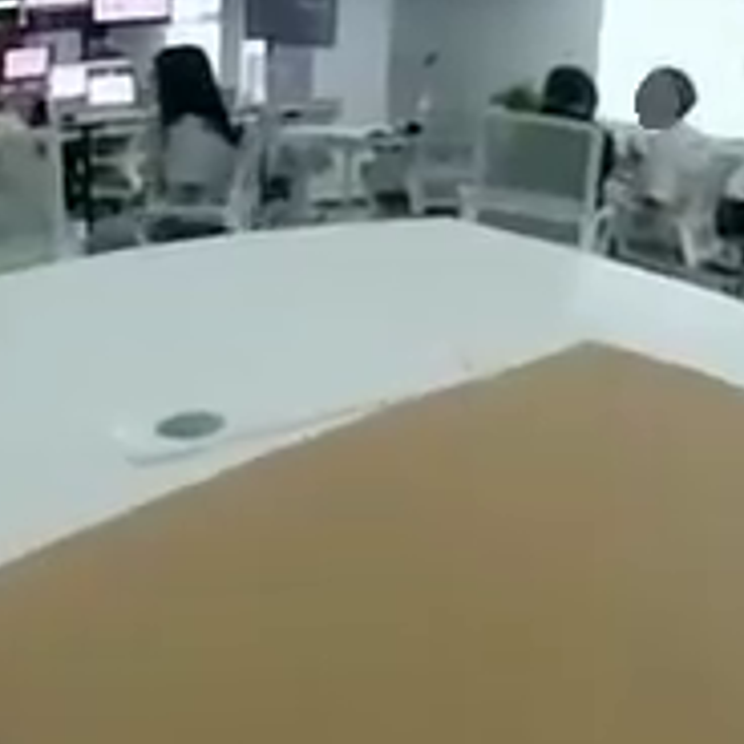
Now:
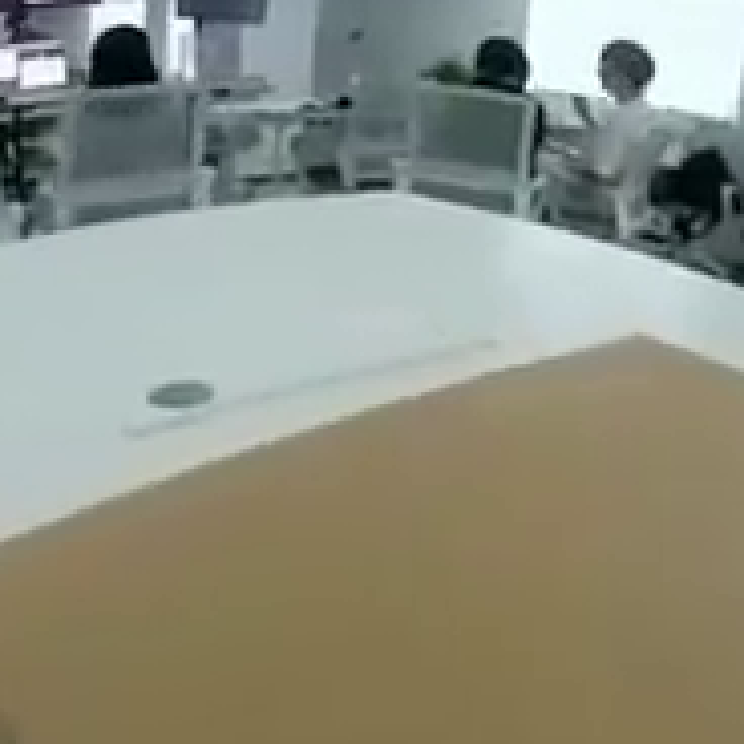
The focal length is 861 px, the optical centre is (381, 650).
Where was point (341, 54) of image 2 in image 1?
[415, 78]
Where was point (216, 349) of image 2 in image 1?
[237, 378]
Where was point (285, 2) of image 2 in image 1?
[355, 25]
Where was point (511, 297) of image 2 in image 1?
[552, 327]
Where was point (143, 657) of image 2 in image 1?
[24, 711]
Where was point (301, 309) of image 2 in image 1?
[333, 336]
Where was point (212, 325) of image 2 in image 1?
[241, 351]
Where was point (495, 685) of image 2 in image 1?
out of view
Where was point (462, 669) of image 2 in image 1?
[346, 742]
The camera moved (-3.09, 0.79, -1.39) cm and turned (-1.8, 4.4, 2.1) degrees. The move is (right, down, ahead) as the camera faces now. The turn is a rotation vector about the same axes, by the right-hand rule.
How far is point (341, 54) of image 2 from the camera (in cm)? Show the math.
In image 1: (415, 78)
Lens distortion: too large to triangulate
Depth ≈ 590.3 cm
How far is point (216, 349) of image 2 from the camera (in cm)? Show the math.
In image 1: (237, 378)
Lens distortion: too large to triangulate
Depth ≈ 54.5 cm
